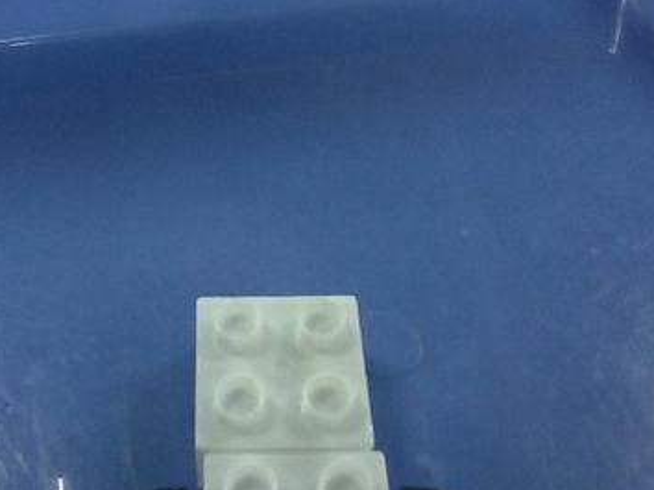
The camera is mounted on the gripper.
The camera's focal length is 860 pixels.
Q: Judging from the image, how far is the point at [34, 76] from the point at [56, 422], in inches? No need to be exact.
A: 4
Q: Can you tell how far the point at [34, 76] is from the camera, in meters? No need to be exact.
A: 0.23
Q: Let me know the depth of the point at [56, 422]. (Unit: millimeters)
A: 172
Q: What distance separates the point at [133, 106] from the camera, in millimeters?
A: 227
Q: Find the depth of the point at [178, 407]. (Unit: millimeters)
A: 177
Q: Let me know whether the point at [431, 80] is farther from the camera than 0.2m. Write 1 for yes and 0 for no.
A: 1
